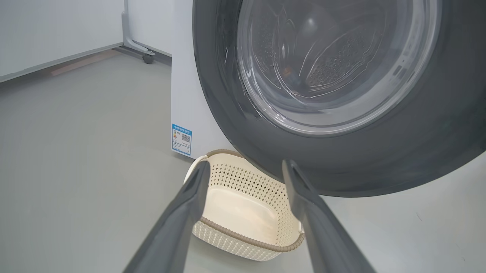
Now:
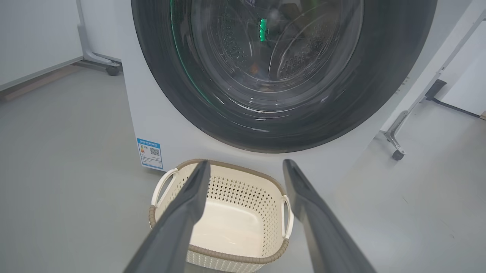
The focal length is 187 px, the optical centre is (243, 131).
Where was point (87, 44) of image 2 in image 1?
[127, 32]
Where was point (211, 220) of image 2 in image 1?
[229, 207]
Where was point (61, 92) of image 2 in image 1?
[102, 74]
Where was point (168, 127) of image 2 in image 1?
[202, 117]
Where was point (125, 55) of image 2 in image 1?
[175, 48]
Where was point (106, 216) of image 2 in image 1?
[137, 190]
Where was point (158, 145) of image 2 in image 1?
[190, 133]
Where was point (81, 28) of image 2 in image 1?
[124, 15]
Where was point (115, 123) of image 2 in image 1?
[149, 107]
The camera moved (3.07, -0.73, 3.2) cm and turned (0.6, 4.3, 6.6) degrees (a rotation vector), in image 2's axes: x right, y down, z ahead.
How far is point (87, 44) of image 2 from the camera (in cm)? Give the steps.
Match in image 1: (127, 32)
Lens distortion: too large to triangulate
Estimated depth: about 84.7 cm
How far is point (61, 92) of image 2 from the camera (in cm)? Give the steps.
Match in image 1: (102, 74)
Lens distortion: too large to triangulate
Estimated depth: about 69.5 cm
